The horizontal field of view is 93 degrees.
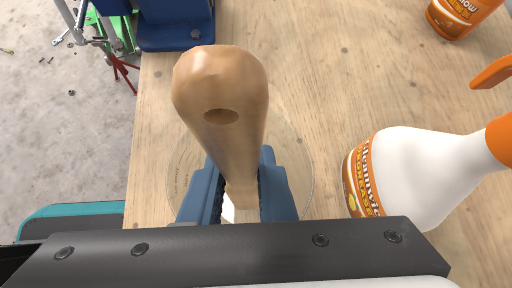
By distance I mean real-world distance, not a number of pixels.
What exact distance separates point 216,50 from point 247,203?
0.653 ft

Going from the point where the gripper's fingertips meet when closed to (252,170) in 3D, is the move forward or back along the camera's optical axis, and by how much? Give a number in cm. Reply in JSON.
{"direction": "back", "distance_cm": 4.8}

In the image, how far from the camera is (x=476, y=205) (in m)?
0.329

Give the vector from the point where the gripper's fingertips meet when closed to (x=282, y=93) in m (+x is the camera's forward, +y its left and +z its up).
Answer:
(0.217, -0.051, 0.089)

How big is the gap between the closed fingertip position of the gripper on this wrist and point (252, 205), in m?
0.102

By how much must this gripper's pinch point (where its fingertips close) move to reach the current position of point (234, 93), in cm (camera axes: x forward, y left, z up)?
(-11.3, -0.5, 2.0)

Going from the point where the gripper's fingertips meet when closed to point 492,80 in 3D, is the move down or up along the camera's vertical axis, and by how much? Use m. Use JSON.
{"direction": "up", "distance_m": 0.048}

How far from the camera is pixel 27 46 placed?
1.489 meters

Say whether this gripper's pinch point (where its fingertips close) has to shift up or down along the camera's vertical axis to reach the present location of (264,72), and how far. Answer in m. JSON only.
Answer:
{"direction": "up", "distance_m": 0.027}

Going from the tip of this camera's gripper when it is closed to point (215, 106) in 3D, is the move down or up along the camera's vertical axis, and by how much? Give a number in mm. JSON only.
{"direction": "up", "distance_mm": 18}

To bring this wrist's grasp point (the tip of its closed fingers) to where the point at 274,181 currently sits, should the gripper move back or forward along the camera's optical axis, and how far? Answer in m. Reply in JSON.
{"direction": "back", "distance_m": 0.045}

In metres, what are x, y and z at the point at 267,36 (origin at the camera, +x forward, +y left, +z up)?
(0.415, -0.020, 0.184)

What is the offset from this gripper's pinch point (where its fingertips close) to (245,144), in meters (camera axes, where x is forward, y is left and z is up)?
(-0.085, -0.006, 0.010)

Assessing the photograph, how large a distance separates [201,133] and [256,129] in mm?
15

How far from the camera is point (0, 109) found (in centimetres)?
135.7

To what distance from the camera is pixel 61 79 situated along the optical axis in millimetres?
1419

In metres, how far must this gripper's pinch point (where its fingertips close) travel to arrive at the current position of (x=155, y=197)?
0.219

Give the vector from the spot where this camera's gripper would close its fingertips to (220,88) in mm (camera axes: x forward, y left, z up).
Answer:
(-114, -3, 21)

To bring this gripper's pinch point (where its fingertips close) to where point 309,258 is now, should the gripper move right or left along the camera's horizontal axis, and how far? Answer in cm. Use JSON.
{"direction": "right", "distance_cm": 2.4}
